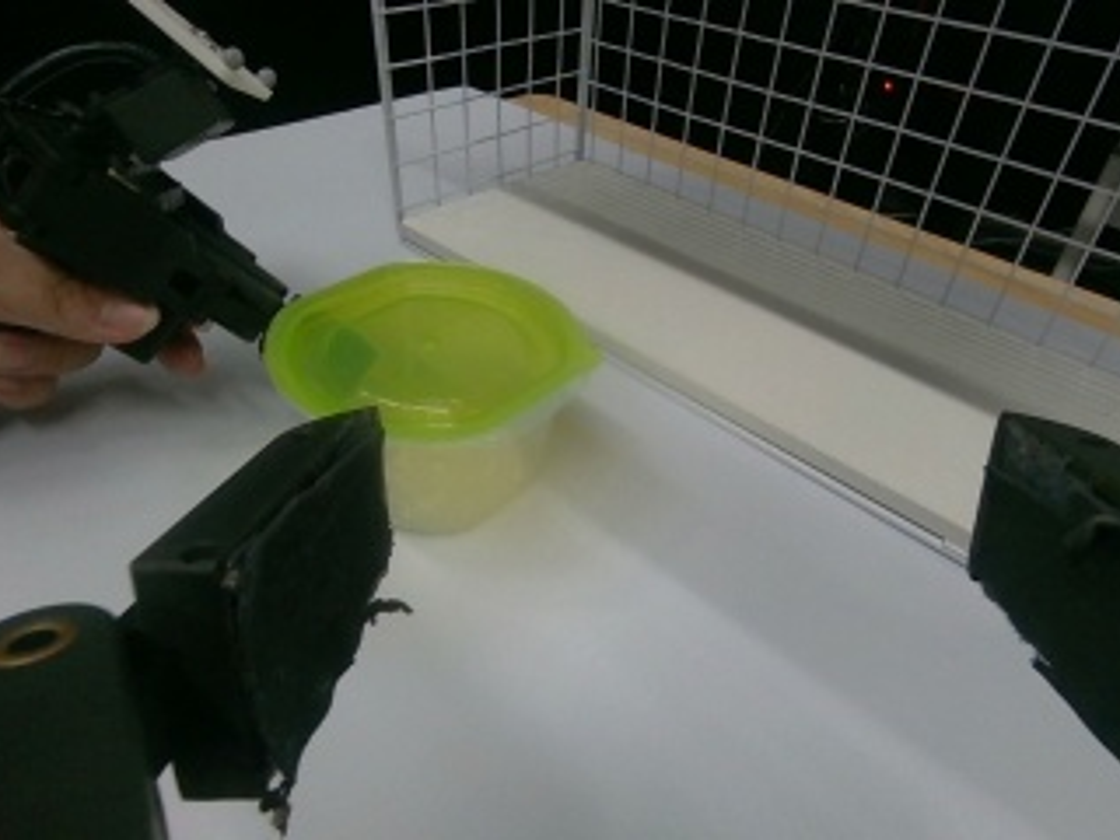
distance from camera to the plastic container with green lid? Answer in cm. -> 29.1 cm
